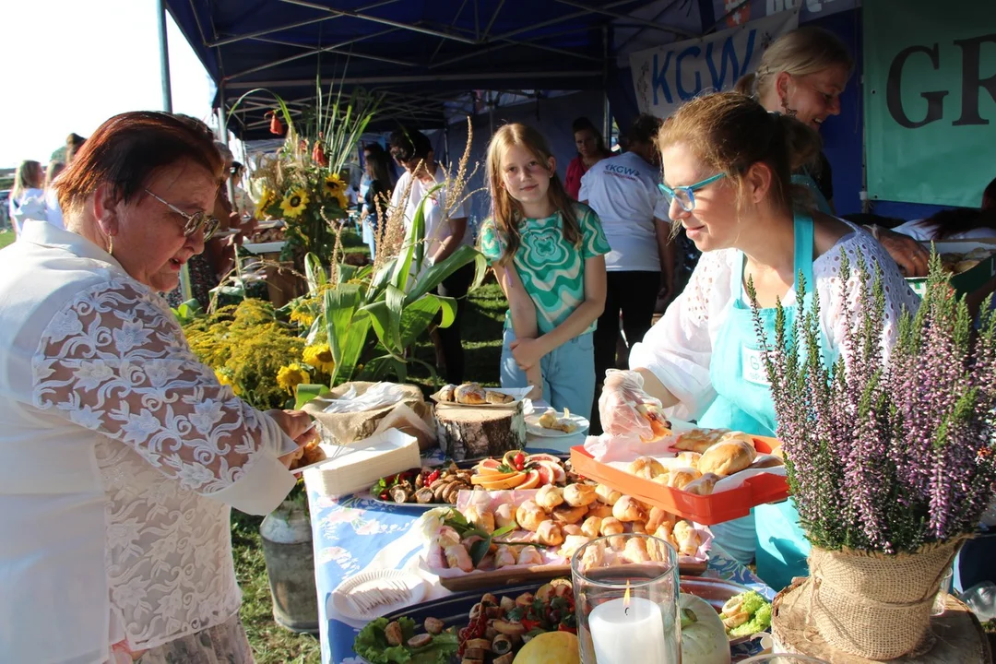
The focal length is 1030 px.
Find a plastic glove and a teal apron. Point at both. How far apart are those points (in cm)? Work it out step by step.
Plastic glove: at (626, 406), depth ≈ 191.1 cm
Teal apron: at (759, 419), depth ≈ 199.4 cm
Offset in the image plane ≈ 26.8 cm
Depth offset = 199.4 − 191.1 = 8.3 cm
Total distance = √(offset in the image plane² + depth offset²) = √(26.8² + 8.3²) = 28.1 cm
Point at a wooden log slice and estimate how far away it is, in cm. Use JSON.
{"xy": [480, 430], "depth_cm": 228.7}
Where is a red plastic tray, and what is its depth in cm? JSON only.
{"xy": [686, 500], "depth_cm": 161.1}
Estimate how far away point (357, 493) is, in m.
2.18
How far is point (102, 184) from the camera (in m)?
1.66
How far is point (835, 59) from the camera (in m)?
2.45
